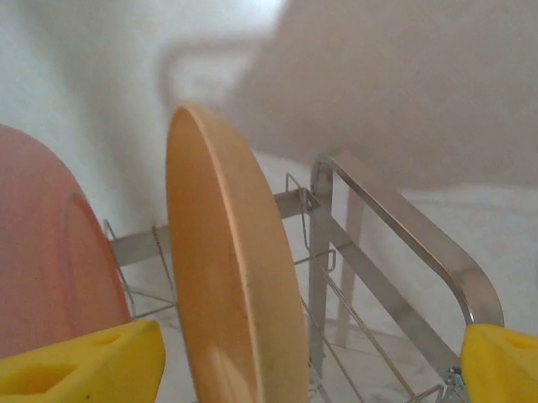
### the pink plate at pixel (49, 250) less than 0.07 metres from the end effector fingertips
No

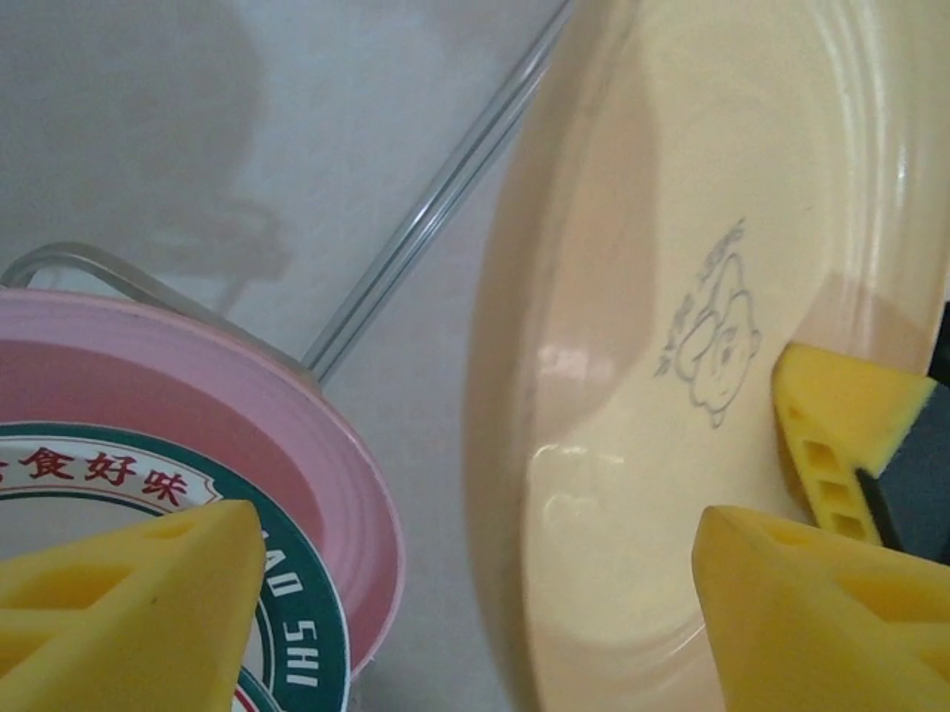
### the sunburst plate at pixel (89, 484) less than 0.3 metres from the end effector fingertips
Yes

